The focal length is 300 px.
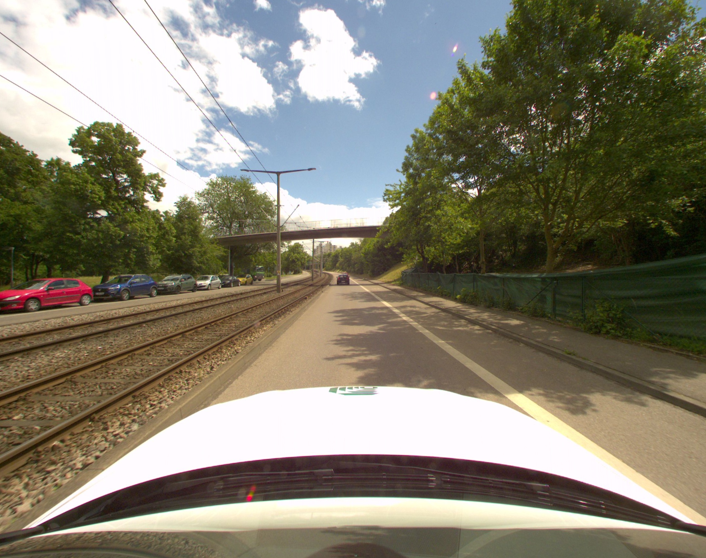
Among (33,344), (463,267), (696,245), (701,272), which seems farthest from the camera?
(463,267)

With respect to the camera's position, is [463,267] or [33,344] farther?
[463,267]

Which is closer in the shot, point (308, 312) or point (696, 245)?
point (308, 312)

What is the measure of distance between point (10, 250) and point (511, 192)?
30.9 metres

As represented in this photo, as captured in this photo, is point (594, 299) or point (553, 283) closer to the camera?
point (594, 299)

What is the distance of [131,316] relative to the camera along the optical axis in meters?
11.0

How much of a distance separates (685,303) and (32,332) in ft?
48.7

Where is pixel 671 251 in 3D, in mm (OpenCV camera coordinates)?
(20154, -1753, 19182)

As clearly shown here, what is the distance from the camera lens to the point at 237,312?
12021 millimetres

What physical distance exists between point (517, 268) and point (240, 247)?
4027 cm

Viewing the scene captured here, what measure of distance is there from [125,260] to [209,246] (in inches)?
610

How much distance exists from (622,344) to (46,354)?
37.0ft

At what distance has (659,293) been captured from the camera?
5685 millimetres

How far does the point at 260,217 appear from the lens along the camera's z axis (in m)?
49.0

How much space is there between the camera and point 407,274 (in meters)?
29.0

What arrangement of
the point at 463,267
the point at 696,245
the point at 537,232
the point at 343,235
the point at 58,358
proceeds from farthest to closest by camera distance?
the point at 343,235
the point at 463,267
the point at 537,232
the point at 696,245
the point at 58,358

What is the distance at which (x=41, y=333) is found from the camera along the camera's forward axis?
7770 millimetres

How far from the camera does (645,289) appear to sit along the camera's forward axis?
234 inches

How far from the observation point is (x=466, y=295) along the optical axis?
14.4m

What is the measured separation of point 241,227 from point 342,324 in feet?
151

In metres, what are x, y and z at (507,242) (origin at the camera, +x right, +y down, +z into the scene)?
(15.87, -3.68, 31.00)

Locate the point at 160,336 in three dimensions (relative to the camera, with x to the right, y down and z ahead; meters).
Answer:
(-5.16, 1.51, 7.97)

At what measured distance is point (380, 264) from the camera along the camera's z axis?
195 feet
